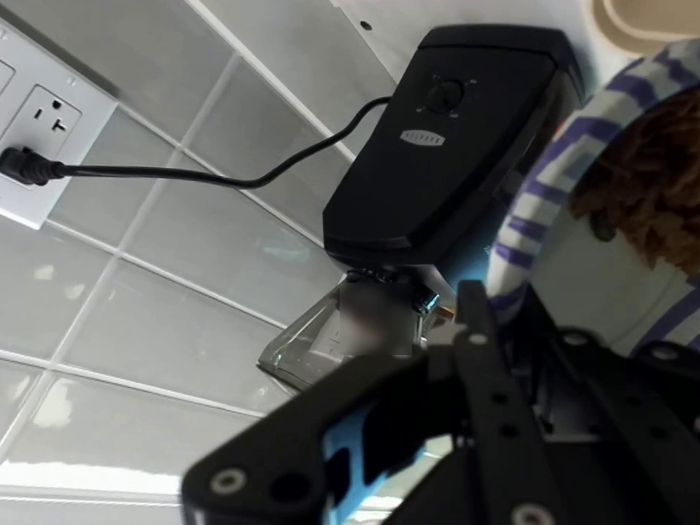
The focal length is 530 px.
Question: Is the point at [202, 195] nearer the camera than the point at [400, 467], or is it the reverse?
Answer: The point at [400, 467].

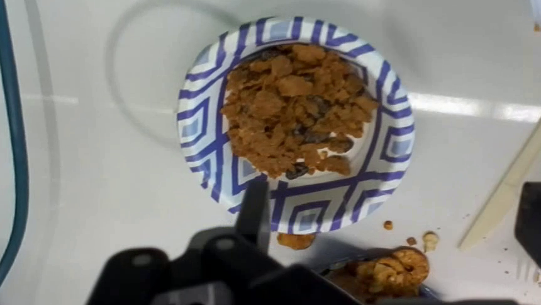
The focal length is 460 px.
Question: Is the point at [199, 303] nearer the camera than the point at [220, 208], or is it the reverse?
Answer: The point at [199, 303].

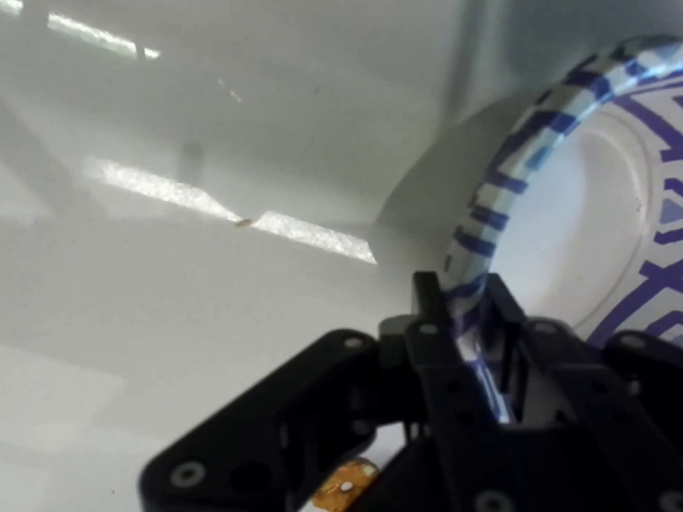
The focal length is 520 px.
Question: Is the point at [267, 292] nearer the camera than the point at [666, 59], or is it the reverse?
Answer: The point at [666, 59].

